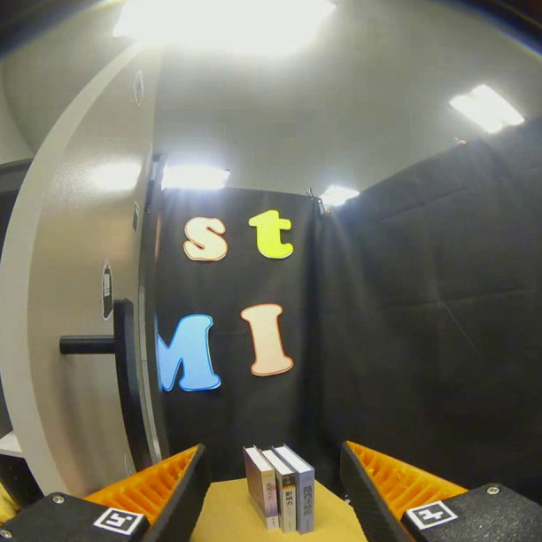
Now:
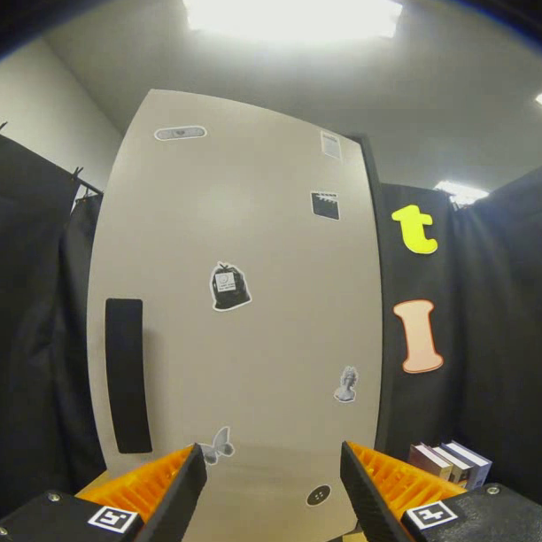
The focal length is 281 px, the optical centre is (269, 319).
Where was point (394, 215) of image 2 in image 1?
[251, 221]
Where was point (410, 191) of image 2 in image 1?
[272, 196]
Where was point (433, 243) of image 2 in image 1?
[288, 248]
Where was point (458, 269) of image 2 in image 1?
[314, 272]
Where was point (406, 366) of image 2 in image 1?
[255, 369]
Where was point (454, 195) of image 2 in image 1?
[320, 198]
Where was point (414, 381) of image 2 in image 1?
[262, 383]
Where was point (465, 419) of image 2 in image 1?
[325, 420]
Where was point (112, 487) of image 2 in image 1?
on the gripper
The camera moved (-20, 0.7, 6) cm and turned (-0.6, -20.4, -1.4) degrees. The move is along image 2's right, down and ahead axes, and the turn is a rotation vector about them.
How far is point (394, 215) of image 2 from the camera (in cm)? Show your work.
In image 1: (251, 221)
Lens distortion: too large to triangulate
Estimated depth ≈ 103.6 cm
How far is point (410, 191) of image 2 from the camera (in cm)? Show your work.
In image 1: (272, 196)
Lens distortion: too large to triangulate
Estimated depth ≈ 106.0 cm
